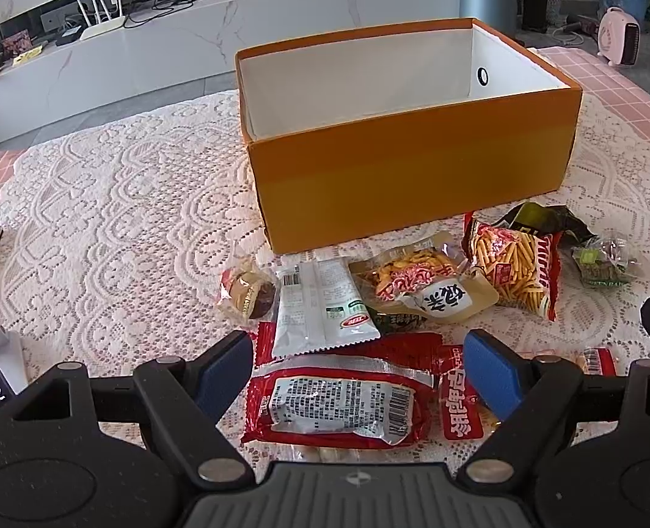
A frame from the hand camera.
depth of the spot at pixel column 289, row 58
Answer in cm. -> 47.6 cm
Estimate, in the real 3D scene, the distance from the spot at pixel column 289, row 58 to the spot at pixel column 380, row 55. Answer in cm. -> 10.9 cm
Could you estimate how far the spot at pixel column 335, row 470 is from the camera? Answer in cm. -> 6.4 cm
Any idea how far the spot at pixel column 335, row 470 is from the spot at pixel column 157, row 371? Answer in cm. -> 4.9 cm
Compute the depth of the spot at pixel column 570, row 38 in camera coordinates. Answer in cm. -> 174.5 cm
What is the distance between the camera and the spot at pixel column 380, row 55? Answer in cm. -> 49.5 cm
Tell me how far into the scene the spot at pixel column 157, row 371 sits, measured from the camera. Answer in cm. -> 9.4 cm
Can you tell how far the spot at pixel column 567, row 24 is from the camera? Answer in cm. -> 182.3 cm
